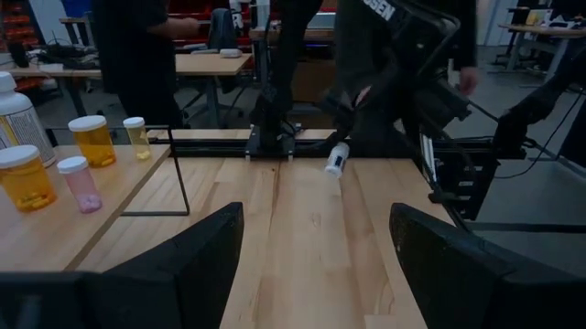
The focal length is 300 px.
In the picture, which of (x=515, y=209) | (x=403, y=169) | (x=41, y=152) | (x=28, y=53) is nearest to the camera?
(x=41, y=152)

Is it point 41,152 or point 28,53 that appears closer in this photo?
point 41,152

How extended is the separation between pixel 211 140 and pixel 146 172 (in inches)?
16.80

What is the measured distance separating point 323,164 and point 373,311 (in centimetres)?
40.8

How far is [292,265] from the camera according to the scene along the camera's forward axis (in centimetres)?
46.2

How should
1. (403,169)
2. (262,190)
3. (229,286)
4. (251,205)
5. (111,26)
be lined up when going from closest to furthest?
(229,286) → (251,205) → (262,190) → (403,169) → (111,26)

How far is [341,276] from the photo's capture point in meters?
0.443

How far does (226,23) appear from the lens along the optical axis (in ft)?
9.325

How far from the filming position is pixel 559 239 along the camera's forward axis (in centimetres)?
177.5

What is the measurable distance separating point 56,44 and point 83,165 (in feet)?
9.071

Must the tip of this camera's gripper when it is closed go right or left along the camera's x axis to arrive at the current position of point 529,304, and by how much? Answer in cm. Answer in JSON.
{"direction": "right", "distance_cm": 3.2}

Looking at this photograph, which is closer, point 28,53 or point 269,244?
point 269,244

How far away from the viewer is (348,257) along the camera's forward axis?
1.567ft

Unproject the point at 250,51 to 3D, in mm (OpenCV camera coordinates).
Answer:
(-408, -1070, 2729)

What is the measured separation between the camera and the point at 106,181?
1.309 ft

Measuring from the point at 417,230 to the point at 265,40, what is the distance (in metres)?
2.395

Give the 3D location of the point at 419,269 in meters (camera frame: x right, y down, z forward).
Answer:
(0.037, 0.030, 0.087)

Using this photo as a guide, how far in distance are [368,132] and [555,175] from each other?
2.828 m

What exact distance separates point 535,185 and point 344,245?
257.5 cm

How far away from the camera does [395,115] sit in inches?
19.29

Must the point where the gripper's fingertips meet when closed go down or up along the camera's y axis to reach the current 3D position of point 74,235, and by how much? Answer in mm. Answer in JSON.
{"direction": "down", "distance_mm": 52}

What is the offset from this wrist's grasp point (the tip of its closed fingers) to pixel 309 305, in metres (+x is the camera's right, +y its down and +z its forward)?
(0.009, 0.169, 0.292)

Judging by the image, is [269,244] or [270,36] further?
[270,36]

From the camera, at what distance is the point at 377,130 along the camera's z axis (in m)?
0.485

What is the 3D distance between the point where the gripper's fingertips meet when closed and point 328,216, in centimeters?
46.9

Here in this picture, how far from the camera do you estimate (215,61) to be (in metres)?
2.429

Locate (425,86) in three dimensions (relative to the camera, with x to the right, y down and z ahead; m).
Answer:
(0.195, -0.121, 0.440)
